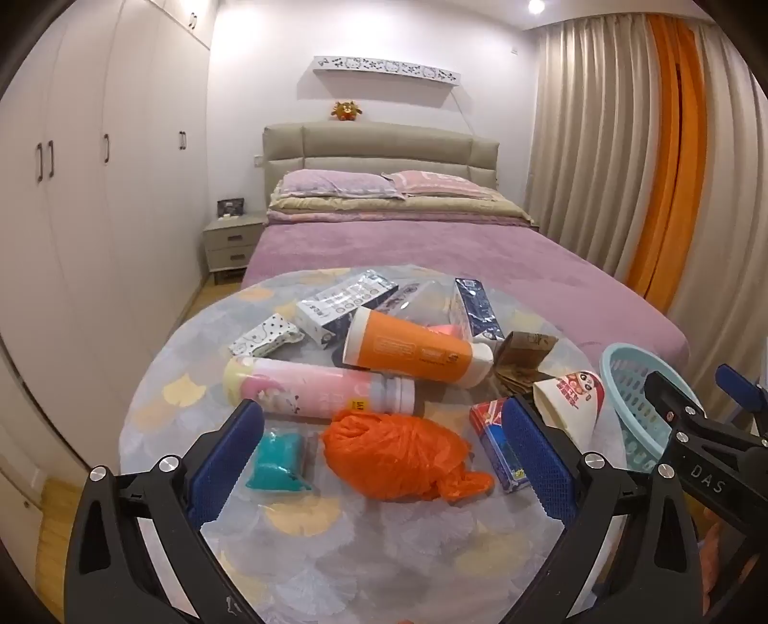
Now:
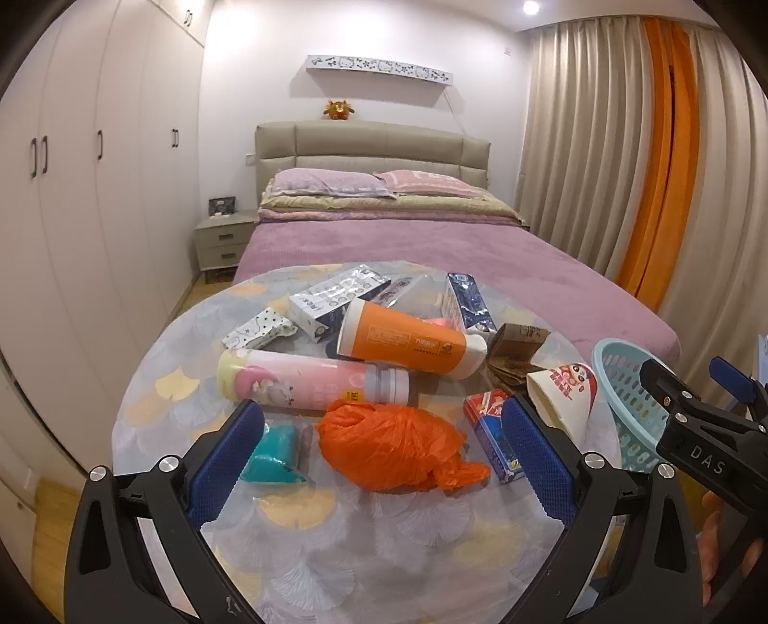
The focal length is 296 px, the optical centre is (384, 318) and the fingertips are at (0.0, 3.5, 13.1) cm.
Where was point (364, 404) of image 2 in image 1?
[369, 414]
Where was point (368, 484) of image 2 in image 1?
[372, 493]
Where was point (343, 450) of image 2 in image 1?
[348, 460]
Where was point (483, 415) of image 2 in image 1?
[488, 424]
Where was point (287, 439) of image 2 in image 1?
[293, 447]
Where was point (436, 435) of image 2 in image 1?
[441, 446]
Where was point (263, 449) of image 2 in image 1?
[269, 457]
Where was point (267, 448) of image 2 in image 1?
[272, 456]
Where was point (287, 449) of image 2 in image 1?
[292, 457]
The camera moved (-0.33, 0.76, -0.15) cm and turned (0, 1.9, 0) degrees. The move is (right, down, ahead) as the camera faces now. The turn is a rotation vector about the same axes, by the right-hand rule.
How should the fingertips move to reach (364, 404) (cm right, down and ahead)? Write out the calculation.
Match in image 1: (369, 414)
Lens distortion: too large to triangulate
Depth ≈ 20.8 cm
Right of the camera ≈ -1.5 cm
Down from the camera ≈ 6.3 cm
From the fingertips = (right, down, depth) − fingertips = (-1.5, 6.3, 20.8) − (0.0, 3.5, 13.1) = (-1.5, 2.8, 7.7) cm
Between the fingers? no
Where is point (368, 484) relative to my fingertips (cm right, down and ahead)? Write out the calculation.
Match in image 1: (372, 493)
Lens distortion: too large to triangulate
Depth ≈ 18.0 cm
Right of the camera ≈ -1.1 cm
Down from the camera ≈ 11.4 cm
From the fingertips = (right, down, depth) − fingertips = (-1.1, 11.4, 18.0) − (0.0, 3.5, 13.1) = (-1.1, 7.9, 4.9) cm
Between the fingers? no
